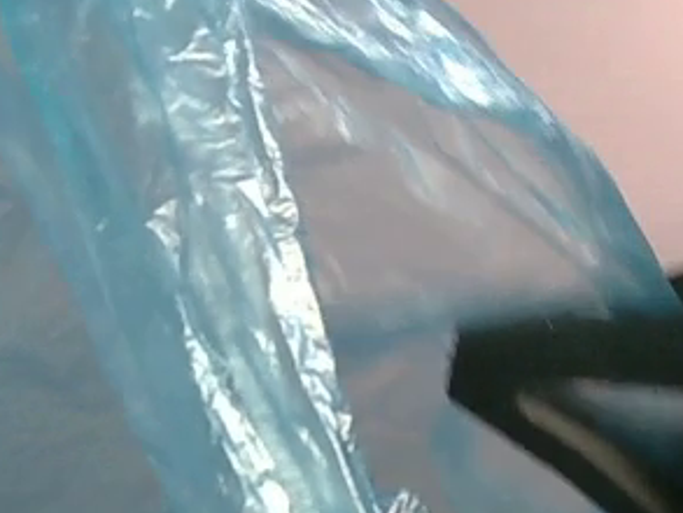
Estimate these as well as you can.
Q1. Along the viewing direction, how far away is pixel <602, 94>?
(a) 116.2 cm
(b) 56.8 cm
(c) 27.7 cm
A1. (b)

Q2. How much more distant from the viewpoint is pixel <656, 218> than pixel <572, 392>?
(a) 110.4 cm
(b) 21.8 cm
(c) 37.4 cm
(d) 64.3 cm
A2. (c)

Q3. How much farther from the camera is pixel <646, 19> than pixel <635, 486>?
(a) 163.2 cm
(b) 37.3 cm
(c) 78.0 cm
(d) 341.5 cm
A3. (b)

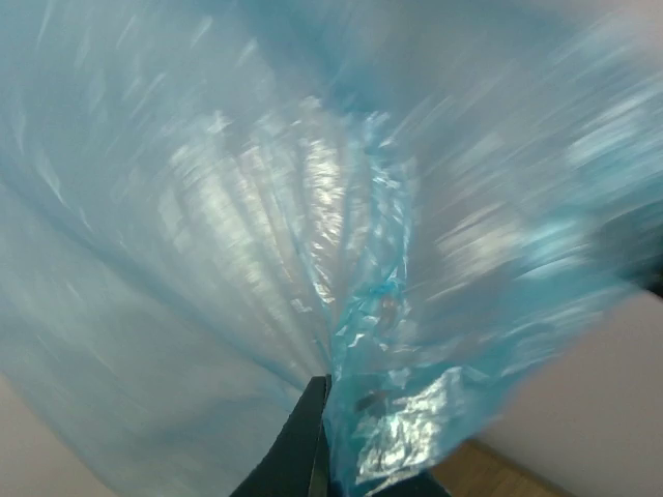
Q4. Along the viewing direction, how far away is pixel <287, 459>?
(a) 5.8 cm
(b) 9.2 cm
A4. (a)

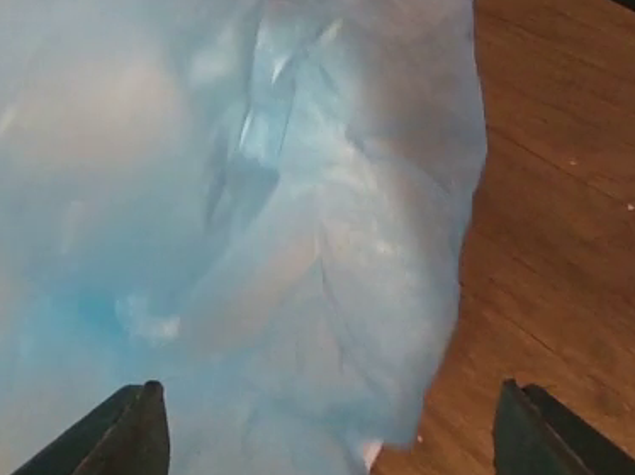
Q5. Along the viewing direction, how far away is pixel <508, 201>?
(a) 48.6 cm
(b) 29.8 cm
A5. (a)

